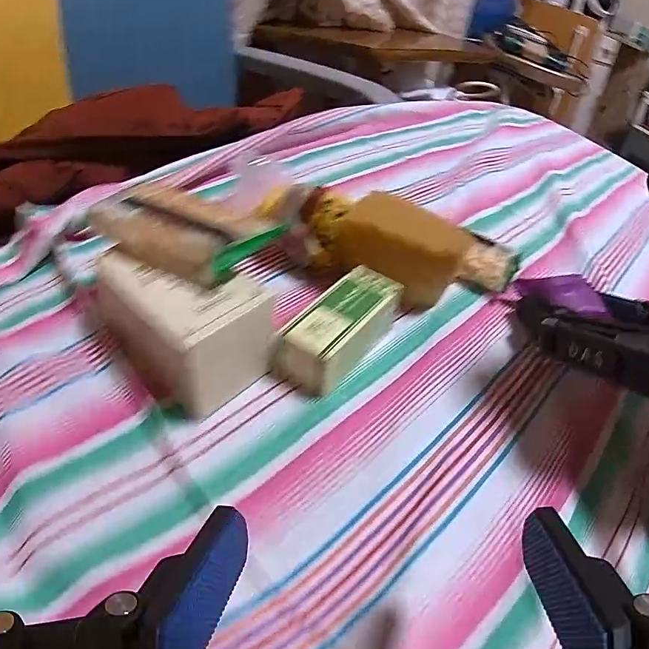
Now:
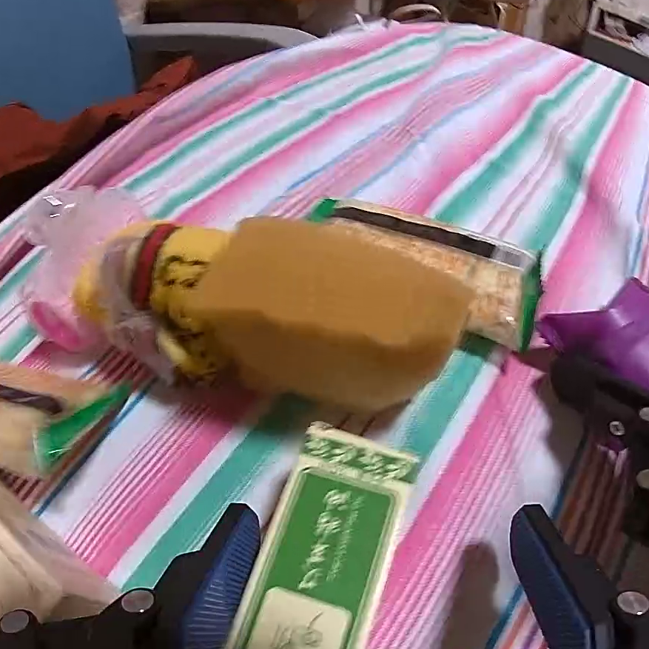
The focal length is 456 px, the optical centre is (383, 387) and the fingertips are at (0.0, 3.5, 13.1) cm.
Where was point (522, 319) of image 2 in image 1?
[505, 278]
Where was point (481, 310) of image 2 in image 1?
[483, 269]
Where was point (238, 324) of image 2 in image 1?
[360, 232]
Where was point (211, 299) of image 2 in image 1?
[356, 217]
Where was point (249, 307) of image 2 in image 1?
[369, 222]
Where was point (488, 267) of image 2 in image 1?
[490, 249]
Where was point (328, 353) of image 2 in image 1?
[400, 252]
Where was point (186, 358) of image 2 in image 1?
[321, 252]
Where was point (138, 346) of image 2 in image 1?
[290, 243]
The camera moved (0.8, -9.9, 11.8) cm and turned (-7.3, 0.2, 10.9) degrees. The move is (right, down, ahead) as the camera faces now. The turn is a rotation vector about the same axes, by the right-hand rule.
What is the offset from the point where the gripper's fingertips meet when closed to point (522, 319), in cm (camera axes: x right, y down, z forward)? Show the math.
In image 1: (505, 278)
Lens distortion: small
With the camera's turn undone = (505, 278) rotated by (7.3, -0.2, -10.9) degrees = (479, 192)
Parallax in y = 192 - 319 = -127 px
Pixels from centre = 192 - 387 = -195 px
Depth = (focal length * move down - pixels from centre * move ahead) / parallax = (456 * (-9.9) - (-195) * 11.8) / (-127) = (-4514.4 - (-2301)) / (-127) = -2213.4 / (-127) = 17.4 cm
Right of the camera: about 5.5 cm
Down from the camera: about -2.7 cm
Offset = (right, down, depth) - fingertips = (5.5, -2.7, 17.4) - (0.0, 3.5, 13.1) = (5.5, -6.2, 4.3) cm
Between the fingers? no
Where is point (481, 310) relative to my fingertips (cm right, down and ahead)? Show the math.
In image 1: (483, 269)
Lens distortion: small
With the camera's turn undone = (483, 269) rotated by (7.3, -0.2, -10.9) degrees = (455, 187)
Parallax in y = 187 - 310 = -123 px
Pixels from centre = 187 - 387 = -200 px
Depth = (focal length * move down - pixels from centre * move ahead) / parallax = (456 * (-9.9) - (-200) * 11.8) / (-123) = (-4514.4 - (-2360)) / (-123) = -2154.4 / (-123) = 17.5 cm
Right of the camera = (x - centre x) * depth / focal length = (481 - 383) * 17.5 / 456 = 3.8 cm
Down from the camera = (y - centre y) * depth / focal length = (310 - 387) * 17.5 / 456 = -3.0 cm
Offset = (right, down, depth) - fingertips = (3.8, -3.0, 17.5) - (0.0, 3.5, 13.1) = (3.8, -6.5, 4.4) cm
Between the fingers? no
